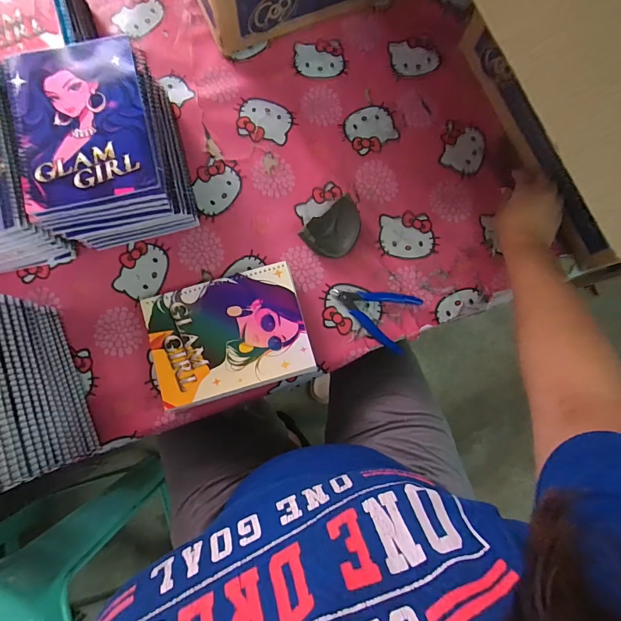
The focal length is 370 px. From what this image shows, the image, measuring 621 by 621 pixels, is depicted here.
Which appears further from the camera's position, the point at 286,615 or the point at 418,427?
the point at 418,427

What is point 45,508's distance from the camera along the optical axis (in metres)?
1.014

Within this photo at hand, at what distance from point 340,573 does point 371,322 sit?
329mm

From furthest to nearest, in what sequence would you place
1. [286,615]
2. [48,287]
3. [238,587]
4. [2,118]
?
[48,287], [2,118], [238,587], [286,615]

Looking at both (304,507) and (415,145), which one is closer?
(304,507)

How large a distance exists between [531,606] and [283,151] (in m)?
0.555

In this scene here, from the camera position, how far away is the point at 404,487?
26.4 cm

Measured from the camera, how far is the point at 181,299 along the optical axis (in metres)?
0.485

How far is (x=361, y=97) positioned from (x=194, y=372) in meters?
0.476

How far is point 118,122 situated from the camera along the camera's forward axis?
0.425 m

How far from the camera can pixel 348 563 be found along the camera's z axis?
225 millimetres

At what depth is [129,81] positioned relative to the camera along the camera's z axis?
1.414 feet

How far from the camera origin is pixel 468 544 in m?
0.228

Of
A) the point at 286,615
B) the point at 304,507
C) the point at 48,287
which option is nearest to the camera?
the point at 286,615

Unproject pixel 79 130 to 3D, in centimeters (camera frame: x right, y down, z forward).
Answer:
(-26.6, -20.8, 42.4)

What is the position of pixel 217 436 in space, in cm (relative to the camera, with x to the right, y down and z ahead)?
(-15.2, 20.6, 59.9)

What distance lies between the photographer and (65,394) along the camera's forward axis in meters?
0.451

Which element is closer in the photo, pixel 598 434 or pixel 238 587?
pixel 238 587

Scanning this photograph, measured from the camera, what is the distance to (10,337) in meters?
0.403

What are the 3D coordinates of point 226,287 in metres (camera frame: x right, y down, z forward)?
(-0.112, -0.031, 0.492)

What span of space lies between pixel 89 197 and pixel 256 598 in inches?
16.54

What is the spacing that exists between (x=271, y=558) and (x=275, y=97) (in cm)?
58.7

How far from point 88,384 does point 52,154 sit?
286 millimetres
